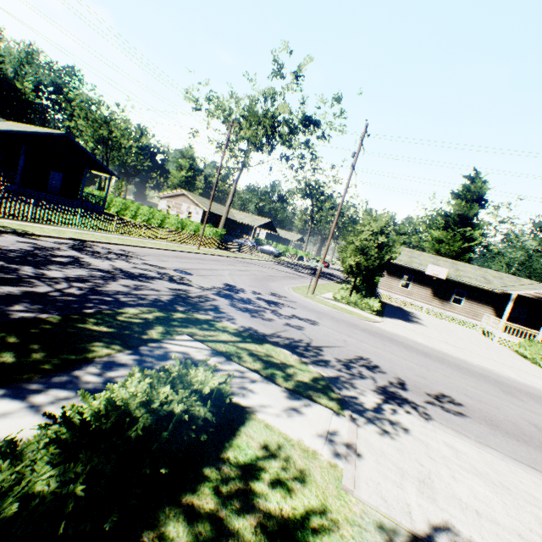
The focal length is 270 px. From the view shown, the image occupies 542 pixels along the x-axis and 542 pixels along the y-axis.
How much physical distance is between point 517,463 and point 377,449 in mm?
3557

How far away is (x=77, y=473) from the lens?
2.39m

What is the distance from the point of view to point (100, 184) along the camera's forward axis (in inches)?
2714

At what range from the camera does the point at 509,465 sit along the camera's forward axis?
5.57 metres

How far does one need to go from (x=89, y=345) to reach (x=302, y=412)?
168 inches

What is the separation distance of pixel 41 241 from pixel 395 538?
15317 millimetres

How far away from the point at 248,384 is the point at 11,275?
7.41 meters

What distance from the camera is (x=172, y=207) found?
4903 cm

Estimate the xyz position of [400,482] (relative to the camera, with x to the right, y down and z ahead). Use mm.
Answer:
(2026, 3292, 4223)

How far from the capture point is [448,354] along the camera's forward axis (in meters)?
13.8

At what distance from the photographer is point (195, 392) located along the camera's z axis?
3.96 metres

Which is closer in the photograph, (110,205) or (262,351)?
(262,351)

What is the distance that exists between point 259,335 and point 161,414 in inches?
220

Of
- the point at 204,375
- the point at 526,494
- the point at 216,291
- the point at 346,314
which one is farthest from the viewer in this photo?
the point at 346,314

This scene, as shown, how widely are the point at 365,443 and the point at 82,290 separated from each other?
8324mm

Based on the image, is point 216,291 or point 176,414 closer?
point 176,414

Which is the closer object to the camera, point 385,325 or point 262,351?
point 262,351

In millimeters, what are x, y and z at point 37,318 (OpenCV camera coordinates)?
(-4839, 975, 5621)

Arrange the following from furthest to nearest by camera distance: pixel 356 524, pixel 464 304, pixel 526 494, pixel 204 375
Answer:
pixel 464 304
pixel 526 494
pixel 204 375
pixel 356 524

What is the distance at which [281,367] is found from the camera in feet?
21.9

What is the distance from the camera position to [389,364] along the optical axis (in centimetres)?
962

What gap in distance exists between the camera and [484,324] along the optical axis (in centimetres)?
2545

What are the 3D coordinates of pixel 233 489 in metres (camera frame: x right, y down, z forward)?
(-0.46, 2.69, 3.32)
